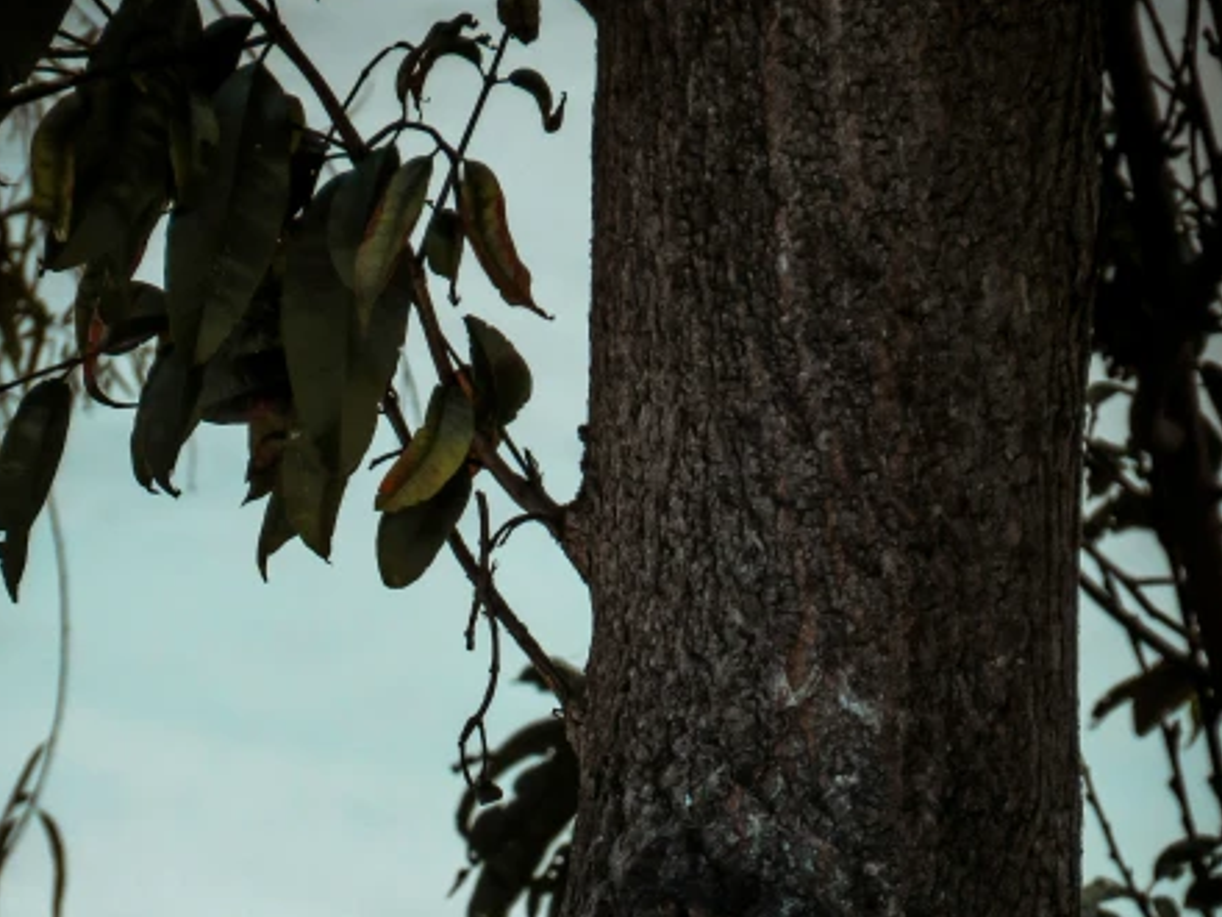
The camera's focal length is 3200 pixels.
point (962, 262) observed depth (m)	1.24
point (34, 454) camera range (m)	1.32
depth of the green leaf @ (231, 215) (m)	1.24
the wilted leaf @ (26, 473) distance from lens (m)	1.32
point (856, 273) camera distance (m)	1.24
